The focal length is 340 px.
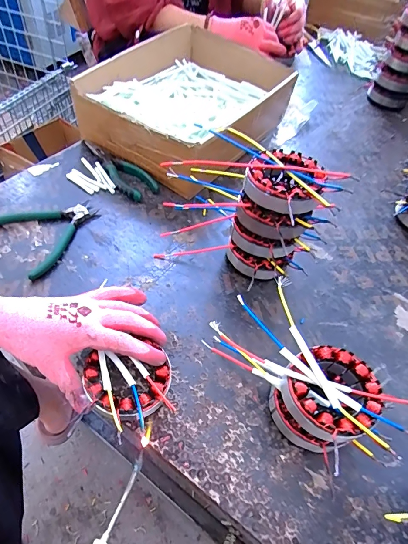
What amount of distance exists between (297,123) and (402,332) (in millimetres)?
463

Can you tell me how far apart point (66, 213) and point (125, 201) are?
0.090 m

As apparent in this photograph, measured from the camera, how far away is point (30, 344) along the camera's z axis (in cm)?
28.6

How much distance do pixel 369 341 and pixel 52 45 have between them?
4.425 ft

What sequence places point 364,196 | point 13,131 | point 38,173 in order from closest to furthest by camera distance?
1. point 38,173
2. point 364,196
3. point 13,131

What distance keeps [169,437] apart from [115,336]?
0.114 metres

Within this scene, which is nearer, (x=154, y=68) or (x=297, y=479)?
(x=297, y=479)

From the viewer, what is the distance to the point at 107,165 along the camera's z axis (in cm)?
55.3

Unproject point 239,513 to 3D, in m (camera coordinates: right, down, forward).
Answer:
(0.033, 0.217, 0.280)

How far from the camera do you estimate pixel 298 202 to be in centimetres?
37.6

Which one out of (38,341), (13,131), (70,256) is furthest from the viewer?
(13,131)

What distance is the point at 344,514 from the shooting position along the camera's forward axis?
0.293m

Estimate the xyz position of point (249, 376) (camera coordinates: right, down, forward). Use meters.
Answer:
(0.050, 0.118, 0.372)

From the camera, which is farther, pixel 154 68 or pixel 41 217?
pixel 154 68

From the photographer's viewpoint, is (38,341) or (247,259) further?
(247,259)

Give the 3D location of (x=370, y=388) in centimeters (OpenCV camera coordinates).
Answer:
(15.3, 11.0, 31.4)

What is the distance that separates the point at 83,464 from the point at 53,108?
3.668 ft

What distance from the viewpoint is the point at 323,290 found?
1.538 ft

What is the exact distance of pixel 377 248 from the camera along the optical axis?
1.782 ft

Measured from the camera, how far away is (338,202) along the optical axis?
1.942 feet

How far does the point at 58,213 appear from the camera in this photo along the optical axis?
1.577ft

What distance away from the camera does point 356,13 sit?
1.014m

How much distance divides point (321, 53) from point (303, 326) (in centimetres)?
81.1
